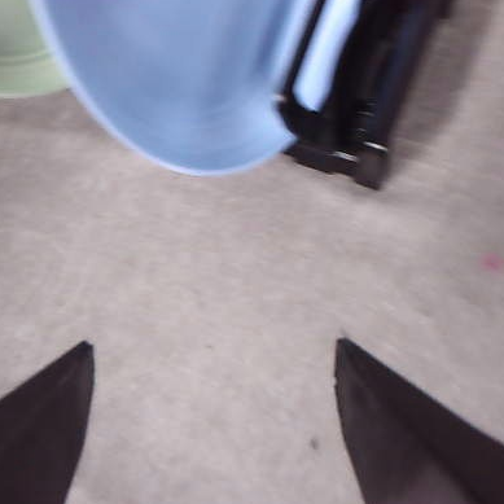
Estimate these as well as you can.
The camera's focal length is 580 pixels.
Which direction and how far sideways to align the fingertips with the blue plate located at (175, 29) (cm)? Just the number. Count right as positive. -1.8
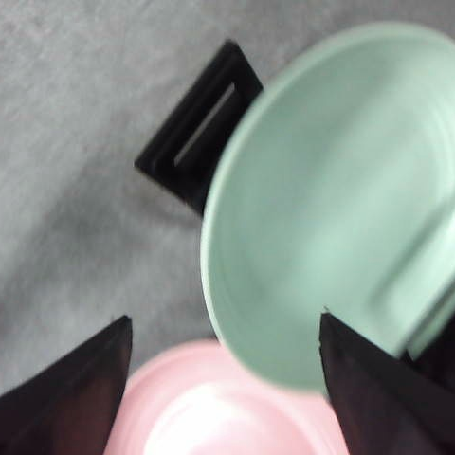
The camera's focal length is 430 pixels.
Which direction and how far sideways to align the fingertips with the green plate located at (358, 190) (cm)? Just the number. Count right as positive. 7.7
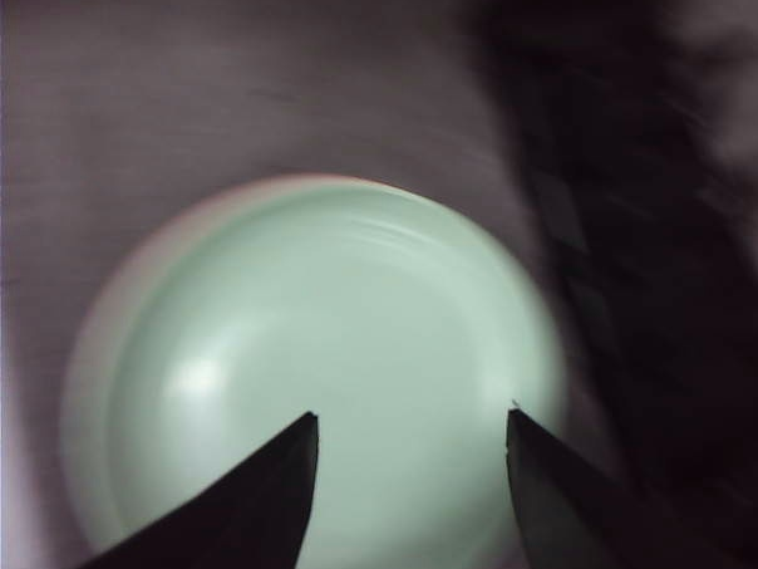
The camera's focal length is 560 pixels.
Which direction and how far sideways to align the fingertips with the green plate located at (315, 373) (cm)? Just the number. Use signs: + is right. -4.8
